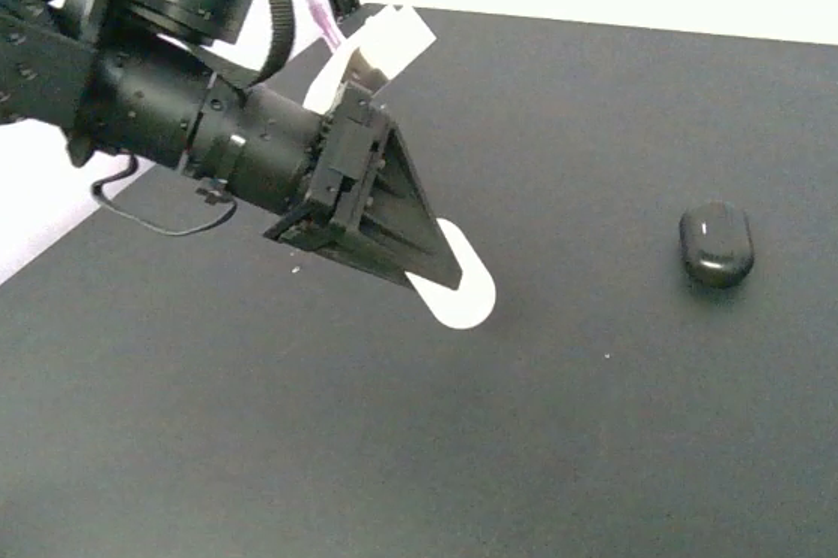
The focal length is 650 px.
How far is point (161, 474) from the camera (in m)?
0.41
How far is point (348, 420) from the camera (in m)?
0.40
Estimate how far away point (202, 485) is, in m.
0.40
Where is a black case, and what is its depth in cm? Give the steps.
Location: (716, 245)
Edge pixels: (680, 250), (751, 240)
Size in pixels = √((751 - 680)² + (250 - 240)²) = 72 px
Real size ≈ 4.0 cm
Distance from the camera = focal length · real size / size in pixels = 650 · 4.0 / 72 = 36.1 cm
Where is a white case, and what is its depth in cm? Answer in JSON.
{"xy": [470, 295], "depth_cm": 36.5}
